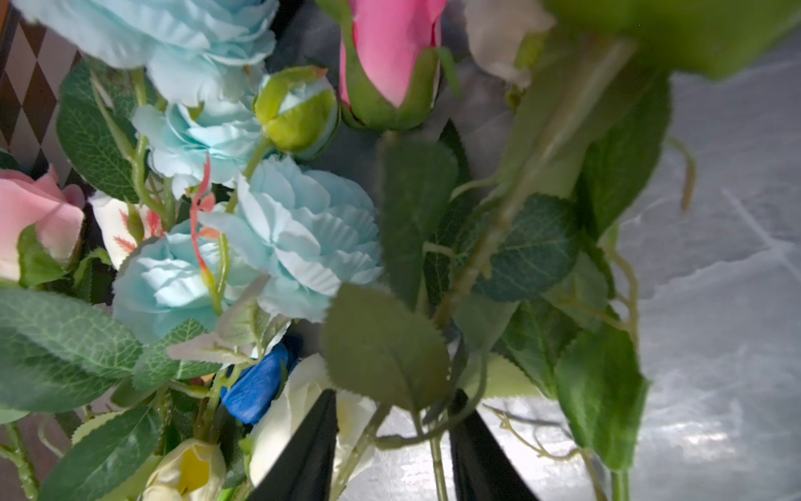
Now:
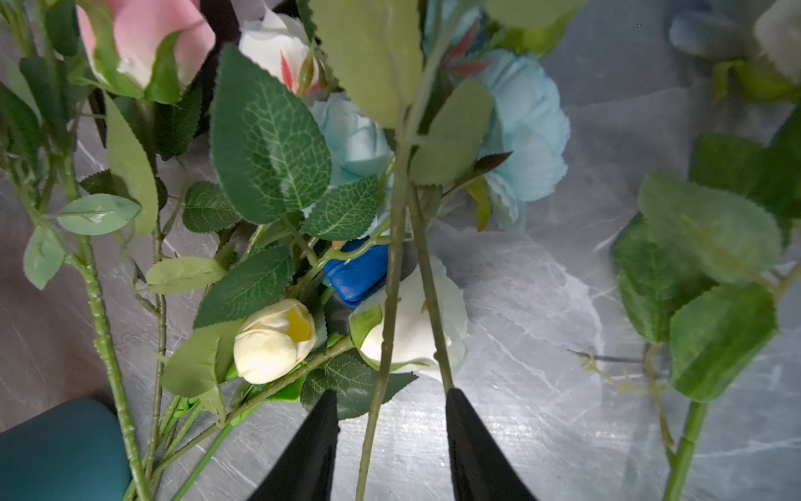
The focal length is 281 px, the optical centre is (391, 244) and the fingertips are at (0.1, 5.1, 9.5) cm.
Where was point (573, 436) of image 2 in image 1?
out of view
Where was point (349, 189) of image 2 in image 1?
[164, 343]
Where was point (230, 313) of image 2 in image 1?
[90, 494]
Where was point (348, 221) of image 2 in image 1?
[190, 363]
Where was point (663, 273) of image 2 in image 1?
[542, 315]
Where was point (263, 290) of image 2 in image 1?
[125, 457]
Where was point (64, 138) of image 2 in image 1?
out of view
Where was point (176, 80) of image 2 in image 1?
[52, 260]
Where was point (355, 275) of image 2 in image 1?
[247, 396]
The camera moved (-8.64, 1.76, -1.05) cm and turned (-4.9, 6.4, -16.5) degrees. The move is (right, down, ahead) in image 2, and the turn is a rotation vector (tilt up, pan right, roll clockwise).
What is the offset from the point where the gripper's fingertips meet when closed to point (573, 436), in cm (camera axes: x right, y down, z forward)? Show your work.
In image 1: out of view, so can't triangulate
Estimated depth ≈ 14.8 cm
Right of the camera ≈ 9.6 cm
Down from the camera ≈ 9.5 cm
Offset = (right, down, depth) − fingertips = (9.6, 9.5, 14.8) − (0.1, 5.1, 9.5) = (9.5, 4.4, 5.3) cm
Between the fingers? no
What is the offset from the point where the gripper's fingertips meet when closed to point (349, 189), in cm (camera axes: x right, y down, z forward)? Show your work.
In image 1: (164, 343)
Lens distortion: small
Corrected for the turn = (164, 343) rotated by (4.9, -6.4, 16.5) degrees = (94, 248)
Shift in x = 94 − 349 = -255 px
Pixels from centre = 94 − 391 = -297 px
Depth = (focal length × move right − pixels from centre × move ahead) / shift = (281 × (-8.64) − (-297) × (-1.05)) / (-255) = (-2427.84 − 311.85) / (-255) = -2739.69 / (-255) = 10.7 cm
Right of the camera ≈ -1.6 cm
Down from the camera ≈ -1.9 cm
Offset = (right, down, depth) − fingertips = (-1.6, -1.9, 10.7) − (0.1, 5.1, 9.5) = (-1.7, -7.0, 1.2) cm
Between the fingers? no
